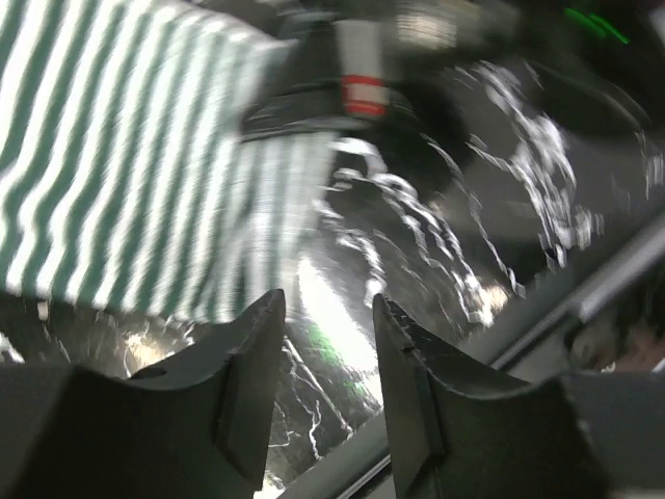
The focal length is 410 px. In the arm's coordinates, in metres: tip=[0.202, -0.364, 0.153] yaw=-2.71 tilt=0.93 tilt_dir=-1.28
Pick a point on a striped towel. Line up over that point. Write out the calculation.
Striped towel: pixel (137, 203)
Spot straight below the gripper: (292, 290)
Offset right in the picture ≈ -0.105 m
Offset up in the picture ≈ 0.057 m
Picture right, in the arm's axes = (cos(yaw), sin(yaw)) = (cos(-2.71), sin(-2.71)) = (-0.908, -0.418)
Picture up, in the arm's axes = (-sin(yaw), cos(yaw)) = (0.418, -0.908)
Move = offset right × picture right + offset up × picture up = -0.105 × (-0.908, -0.418) + 0.057 × (0.418, -0.908) = (0.119, -0.008) m
Goal = tip + move = (0.202, -0.364) + (0.119, -0.008) = (0.321, -0.372) m
Distance to move = √(0.119² + (-0.008)²) = 0.119 m
Lined up already (within 0.02 m)? 0.119 ≥ 0.02, so no
